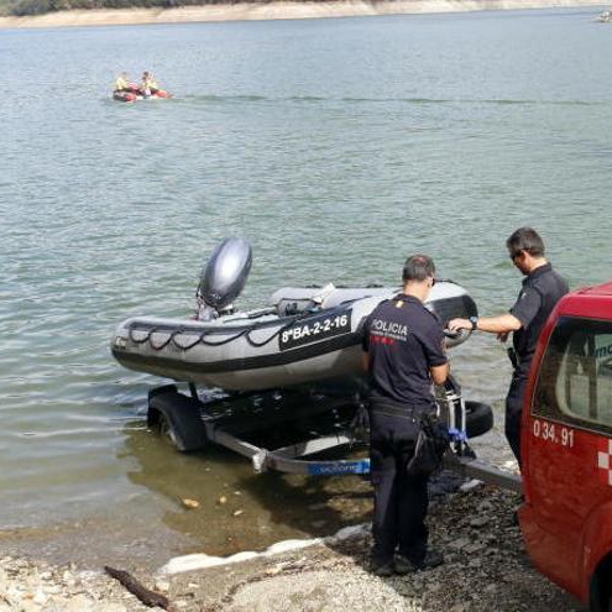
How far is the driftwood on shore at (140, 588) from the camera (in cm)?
647.7
